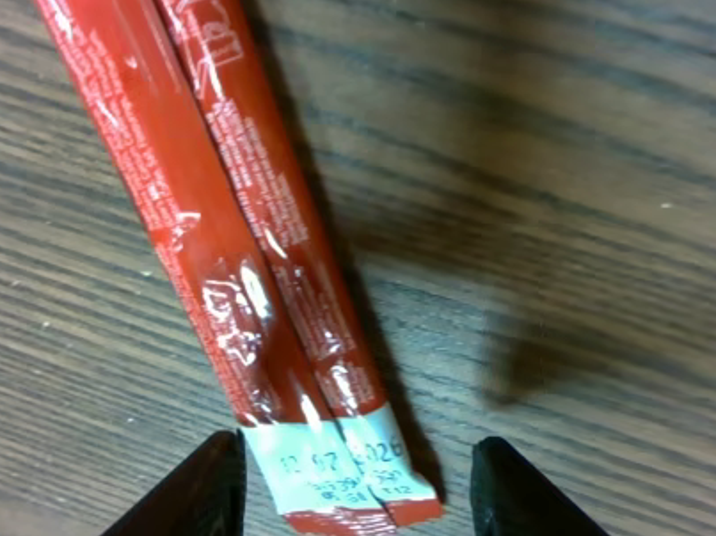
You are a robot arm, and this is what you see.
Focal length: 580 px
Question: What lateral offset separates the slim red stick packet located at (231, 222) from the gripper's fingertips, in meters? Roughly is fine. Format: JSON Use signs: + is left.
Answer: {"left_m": 0.02}

